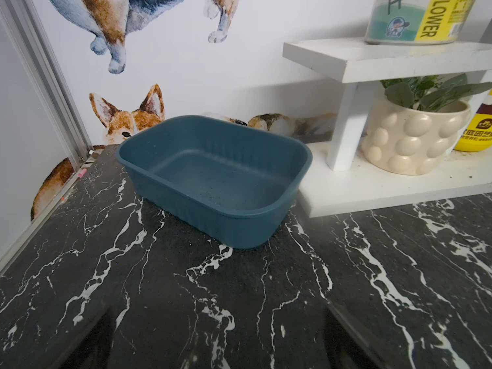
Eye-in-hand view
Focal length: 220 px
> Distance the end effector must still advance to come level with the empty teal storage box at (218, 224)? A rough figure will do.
Looks like 13 cm.
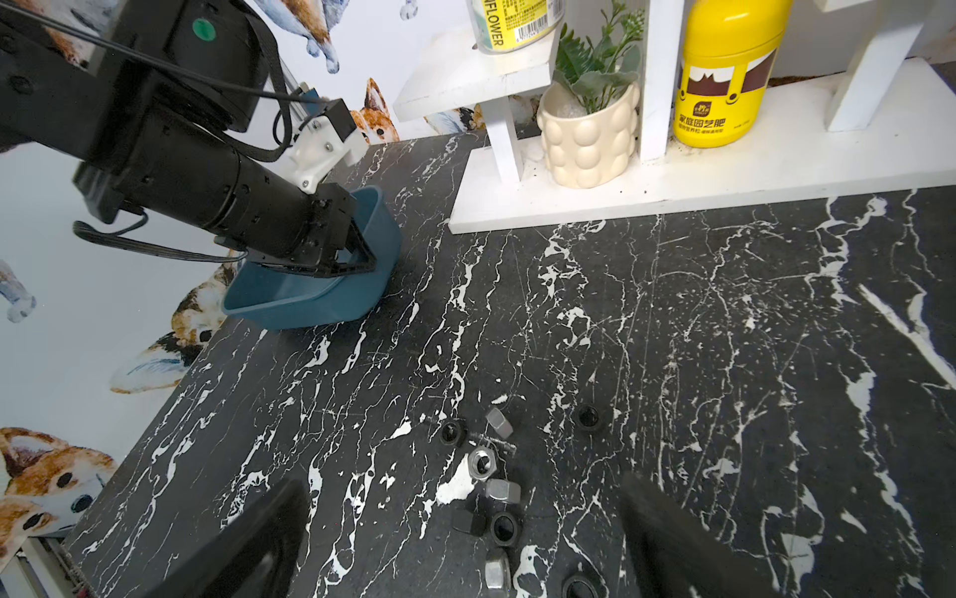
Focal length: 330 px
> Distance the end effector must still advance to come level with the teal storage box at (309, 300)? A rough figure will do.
Looks like 26 cm.
